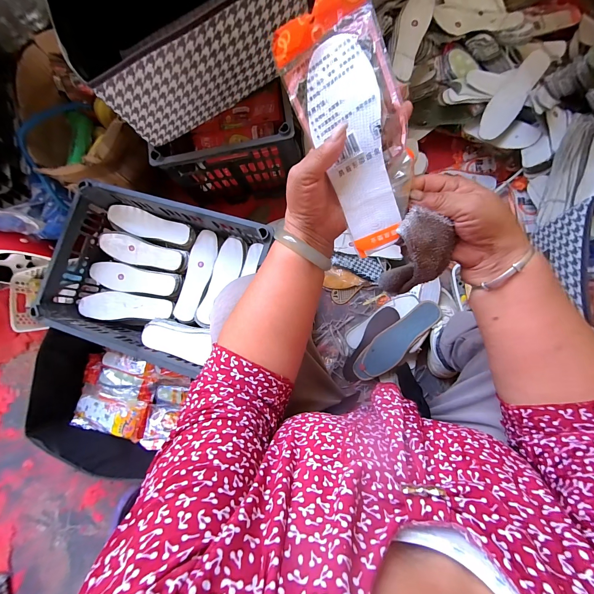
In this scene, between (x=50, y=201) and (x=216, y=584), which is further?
(x=50, y=201)

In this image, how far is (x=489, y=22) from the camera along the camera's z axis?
70.2 centimetres

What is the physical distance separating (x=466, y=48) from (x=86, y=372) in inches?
55.26

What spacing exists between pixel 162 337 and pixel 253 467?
481 millimetres

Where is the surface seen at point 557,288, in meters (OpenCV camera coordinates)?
(0.245, -0.008, 0.260)

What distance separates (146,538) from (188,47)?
656mm

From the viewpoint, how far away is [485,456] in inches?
9.54

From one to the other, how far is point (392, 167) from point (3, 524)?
1558mm

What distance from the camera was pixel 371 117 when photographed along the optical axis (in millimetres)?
243

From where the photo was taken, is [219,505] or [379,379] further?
[379,379]

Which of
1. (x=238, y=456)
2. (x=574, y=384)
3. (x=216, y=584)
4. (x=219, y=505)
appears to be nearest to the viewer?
(x=216, y=584)

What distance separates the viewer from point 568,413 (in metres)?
0.255

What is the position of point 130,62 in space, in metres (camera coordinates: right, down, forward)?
(-0.280, -0.395, 0.467)

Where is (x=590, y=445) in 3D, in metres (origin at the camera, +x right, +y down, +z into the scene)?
(0.248, 0.125, 0.234)

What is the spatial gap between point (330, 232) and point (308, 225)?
28mm

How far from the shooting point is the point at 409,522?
0.589 feet

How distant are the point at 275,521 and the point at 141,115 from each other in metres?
0.691

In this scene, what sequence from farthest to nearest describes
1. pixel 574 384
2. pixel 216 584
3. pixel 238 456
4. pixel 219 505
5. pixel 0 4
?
pixel 0 4 > pixel 574 384 > pixel 238 456 > pixel 219 505 > pixel 216 584

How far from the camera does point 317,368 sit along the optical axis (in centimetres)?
43.1

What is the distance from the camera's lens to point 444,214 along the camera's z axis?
0.873 ft

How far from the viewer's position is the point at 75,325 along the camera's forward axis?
63.6 cm

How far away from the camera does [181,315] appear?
2.313 ft

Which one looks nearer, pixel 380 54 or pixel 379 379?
pixel 380 54
